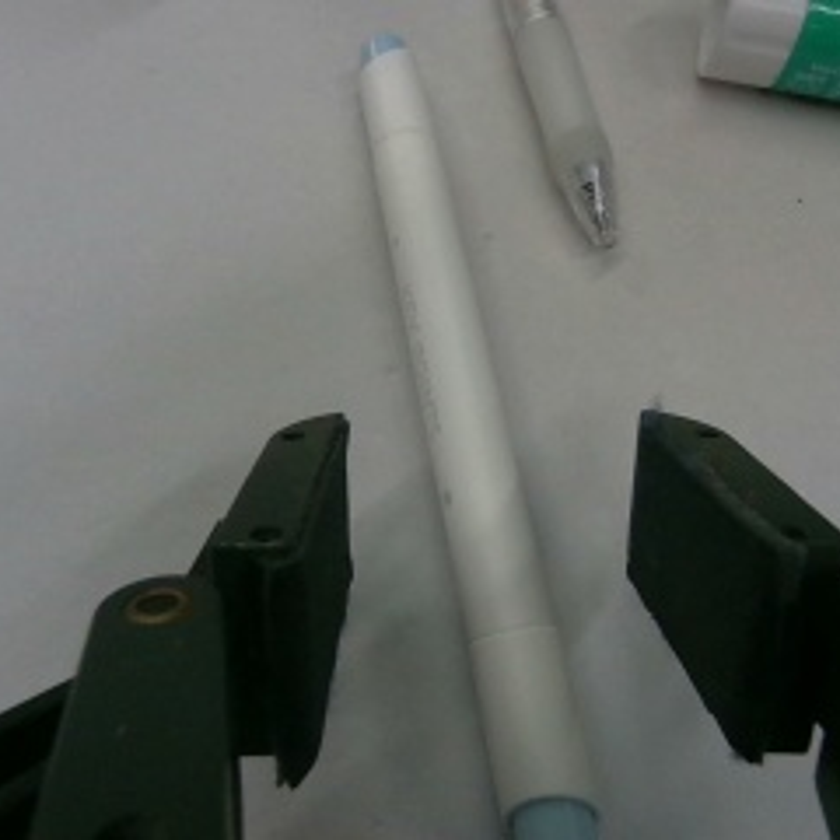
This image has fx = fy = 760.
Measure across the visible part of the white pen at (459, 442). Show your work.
Actual span ≈ 1.2 cm
Opposite edges: (431, 449), (506, 433)
Apparent span = √((506 - 431)² + (449 - 433)²) = 77 px
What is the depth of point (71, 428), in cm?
12.2
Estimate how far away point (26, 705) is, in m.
0.06
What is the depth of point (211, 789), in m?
0.05
